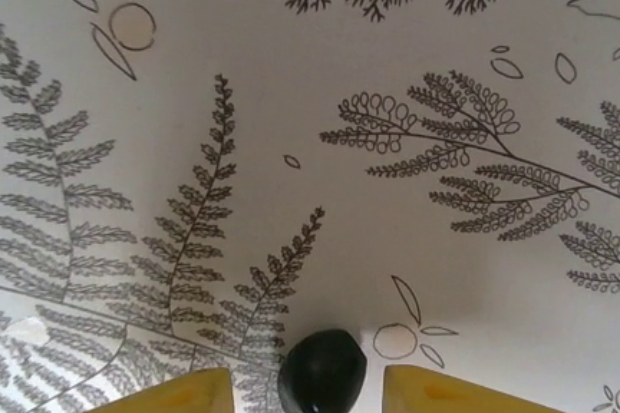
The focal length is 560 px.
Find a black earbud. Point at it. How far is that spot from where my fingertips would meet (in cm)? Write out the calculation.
Where the fingertips would meet: at (309, 392), depth ~ 9.3 cm
Black earbud: at (322, 373), depth ~ 9.9 cm
Forward = object depth - fingertip depth = 9.9 - 9.3 = 0.6 cm
Right of the fingertips ~ 0.2 cm
Down from the fingertips ~ -0.1 cm
Total distance = sqrt(forward**2 + right**2 + down**2) = sqrt(0.6**2 + 0.2**2 + (-0.1)**2) = 0.6 cm
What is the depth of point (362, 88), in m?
0.094
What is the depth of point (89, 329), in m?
0.102
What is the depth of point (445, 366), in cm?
11.0
